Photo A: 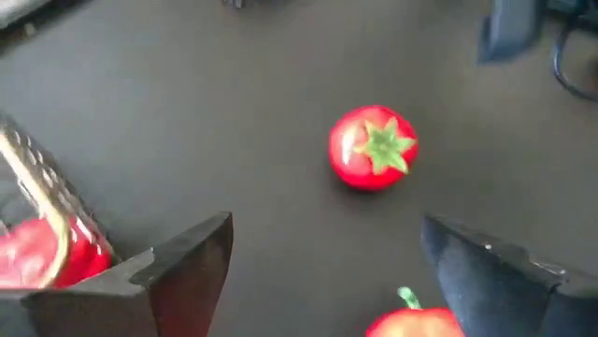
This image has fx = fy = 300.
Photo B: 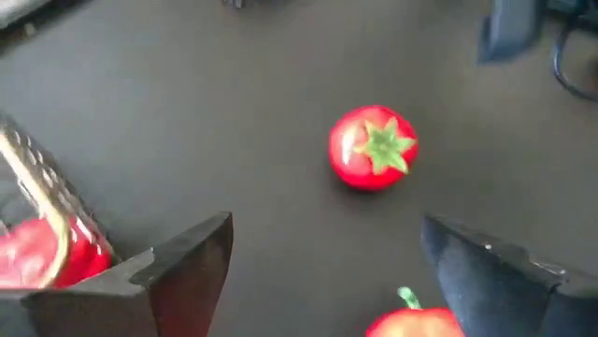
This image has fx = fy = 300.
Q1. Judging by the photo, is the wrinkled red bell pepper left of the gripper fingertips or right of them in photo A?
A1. Left

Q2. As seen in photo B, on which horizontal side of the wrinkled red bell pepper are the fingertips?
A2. Right

